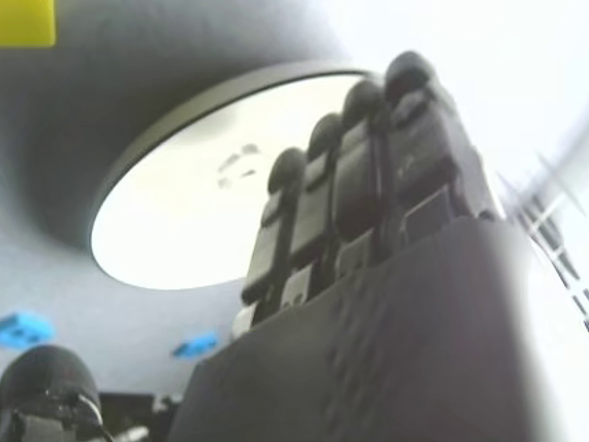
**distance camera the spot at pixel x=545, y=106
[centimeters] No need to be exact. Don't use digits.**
Thirty-six centimetres.

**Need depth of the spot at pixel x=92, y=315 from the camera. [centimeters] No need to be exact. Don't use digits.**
Thirty-four centimetres.

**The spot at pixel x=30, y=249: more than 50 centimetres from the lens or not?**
No.

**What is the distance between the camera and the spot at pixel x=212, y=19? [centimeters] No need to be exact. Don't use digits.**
Seventeen centimetres.

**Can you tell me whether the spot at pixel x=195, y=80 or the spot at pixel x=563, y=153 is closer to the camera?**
The spot at pixel x=195, y=80.

